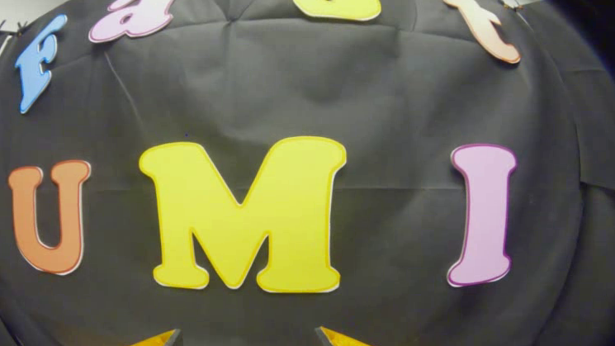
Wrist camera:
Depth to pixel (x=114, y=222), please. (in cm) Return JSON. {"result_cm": 38.4}
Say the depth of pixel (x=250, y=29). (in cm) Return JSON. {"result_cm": 45.1}
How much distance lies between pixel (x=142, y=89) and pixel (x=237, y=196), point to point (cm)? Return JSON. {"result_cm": 31.0}
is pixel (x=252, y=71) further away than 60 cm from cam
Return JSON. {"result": false}
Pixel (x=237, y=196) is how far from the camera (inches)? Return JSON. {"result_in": 16.3}
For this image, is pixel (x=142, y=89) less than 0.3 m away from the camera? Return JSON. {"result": false}
